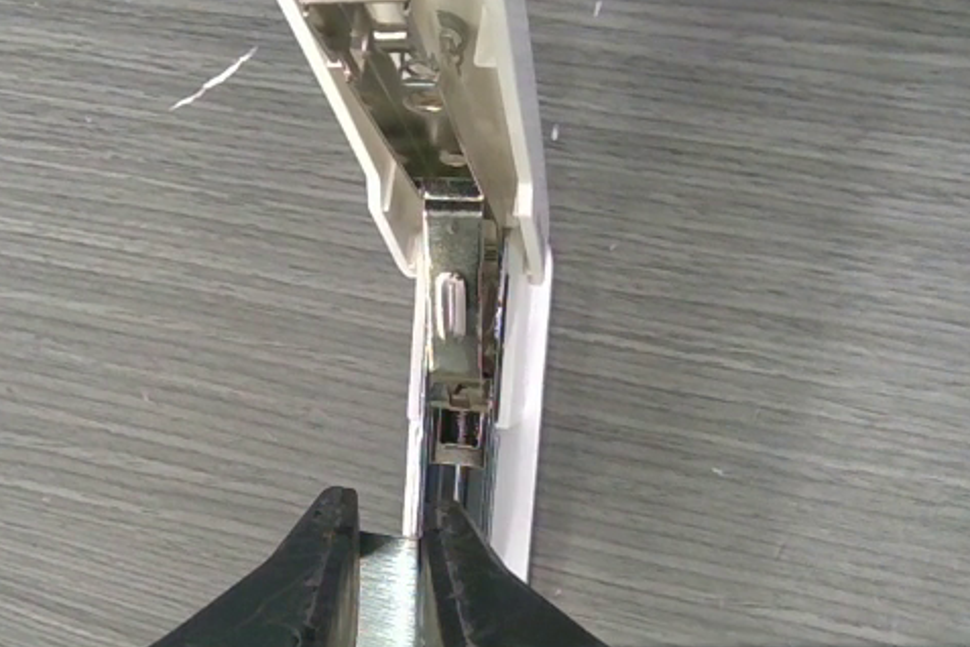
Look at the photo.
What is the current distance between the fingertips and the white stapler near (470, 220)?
5.4 centimeters

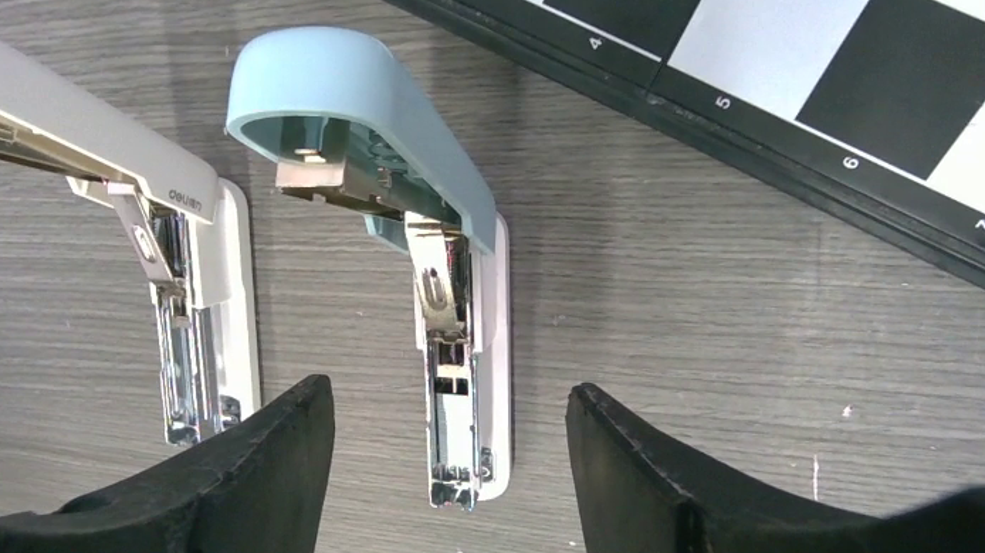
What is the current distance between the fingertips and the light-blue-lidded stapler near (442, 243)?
4.2 centimeters

